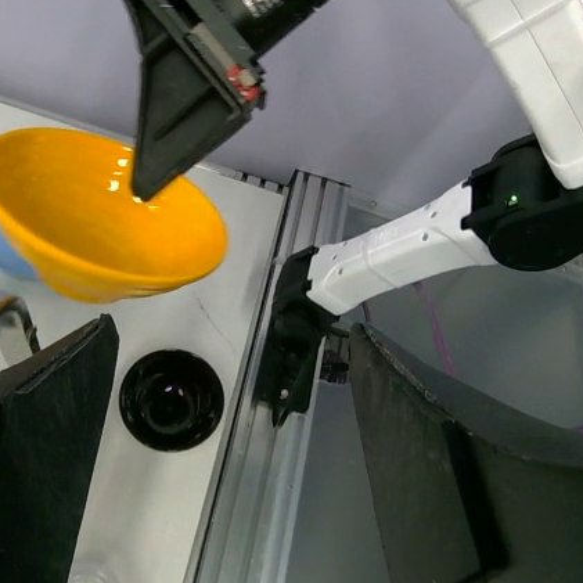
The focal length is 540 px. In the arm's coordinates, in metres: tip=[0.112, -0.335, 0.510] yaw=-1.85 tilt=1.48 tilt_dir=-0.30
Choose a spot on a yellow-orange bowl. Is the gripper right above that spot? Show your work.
Yellow-orange bowl: pixel (53, 186)
Where the gripper would land: (137, 550)
Offset right in the picture ≈ -0.083 m
Offset up in the picture ≈ 0.133 m
Picture right, in the arm's axes = (cos(yaw), sin(yaw)) = (cos(-1.85), sin(-1.85)) = (-0.276, -0.961)
Picture up, in the arm's axes = (-sin(yaw), cos(yaw)) = (0.961, -0.276)
Move = offset right * picture right + offset up * picture up = -0.083 * (-0.276, -0.961) + 0.133 * (0.961, -0.276) = (0.151, 0.043) m
Target = tip + move = (0.112, -0.335) + (0.151, 0.043) = (0.263, -0.292) m
Distance to move = sqrt(0.151^2 + 0.043^2) = 0.157 m
Lined up (within 0.02 m)? 0.157 >= 0.02, so no
